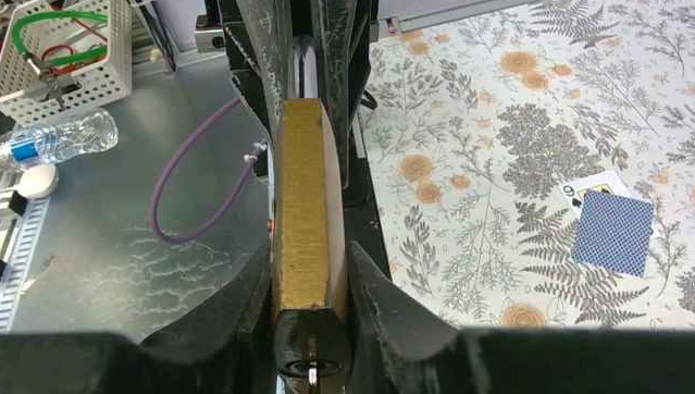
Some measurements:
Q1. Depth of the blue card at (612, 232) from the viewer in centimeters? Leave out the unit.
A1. 49.3

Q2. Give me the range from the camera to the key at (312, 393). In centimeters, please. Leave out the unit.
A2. 10.3

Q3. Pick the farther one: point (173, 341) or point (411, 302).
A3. point (411, 302)

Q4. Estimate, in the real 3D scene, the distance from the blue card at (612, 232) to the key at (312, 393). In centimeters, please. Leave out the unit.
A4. 47.8

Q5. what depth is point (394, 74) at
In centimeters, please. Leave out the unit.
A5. 67.9

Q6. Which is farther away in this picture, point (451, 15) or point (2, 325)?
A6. point (451, 15)

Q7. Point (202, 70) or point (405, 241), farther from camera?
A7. point (202, 70)

